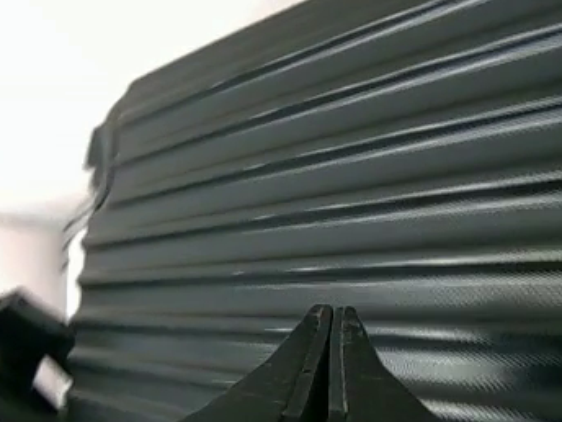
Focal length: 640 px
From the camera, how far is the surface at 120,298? The distance between the lens and the surface at 120,298 is 34.8 centimeters.
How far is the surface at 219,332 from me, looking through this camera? The range from the camera to the surface at 219,332 is 28.3 centimeters.
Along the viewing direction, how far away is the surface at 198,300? The surface at 198,300 is at a depth of 29.9 centimeters.
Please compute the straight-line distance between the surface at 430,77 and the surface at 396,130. Going straight from the surface at 430,77 to the surface at 396,130 covers 2.3 centimeters.
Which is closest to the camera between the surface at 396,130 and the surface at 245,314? In this photo, of the surface at 396,130 and the surface at 245,314, the one closer to the camera is the surface at 396,130.
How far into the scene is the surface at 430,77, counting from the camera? By my estimate, the surface at 430,77 is 22.4 centimeters from the camera.
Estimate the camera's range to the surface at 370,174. The distance from the camera to the surface at 370,174 is 23.8 centimeters.
